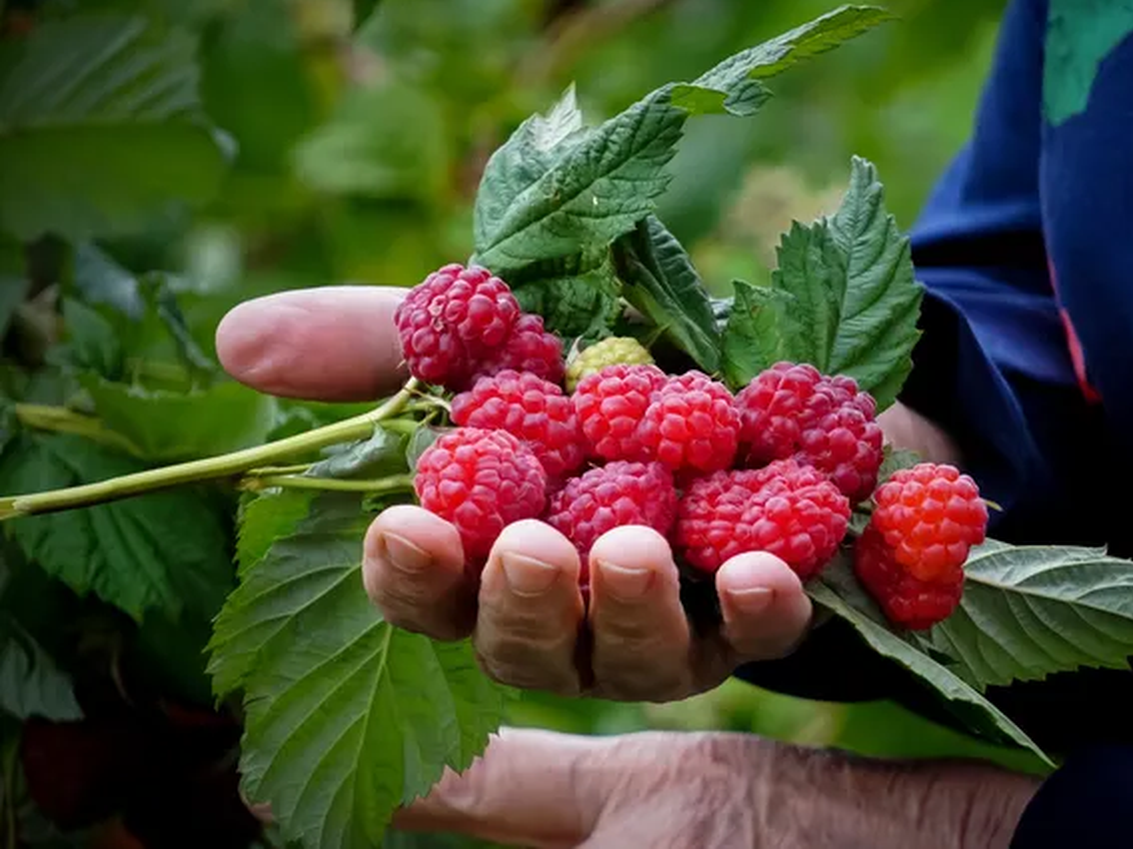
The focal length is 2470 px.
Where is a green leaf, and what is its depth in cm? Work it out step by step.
Pixel: (624, 154)
Endpoints: (476, 250), (868, 6)
Apparent size = sqrt((868 - 476)^2 + (250 - 6)^2) = 462 px
Real size: about 8.9 cm
Distance from the camera = focal length * real size / apparent size = 2470 * 8.9 / 462 = 47.6 cm
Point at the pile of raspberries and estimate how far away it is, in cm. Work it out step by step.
Pixel: (672, 452)
Endpoints: (412, 372), (980, 540)
Apparent size = sqrt((980 - 412)^2 + (540 - 372)^2) = 592 px
Real size: about 10.8 cm
Distance from the camera = focal length * real size / apparent size = 2470 * 10.8 / 592 = 45.1 cm
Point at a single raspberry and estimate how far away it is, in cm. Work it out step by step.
Pixel: (762, 518)
Endpoints: (678, 520), (848, 514)
Apparent size = sqrt((848 - 678)^2 + (520 - 514)^2) = 170 px
Real size: about 3.0 cm
Distance from the camera = focal length * real size / apparent size = 2470 * 3.0 / 170 = 43.6 cm
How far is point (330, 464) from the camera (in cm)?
47.6
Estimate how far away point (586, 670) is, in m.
0.460
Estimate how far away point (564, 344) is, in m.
0.486
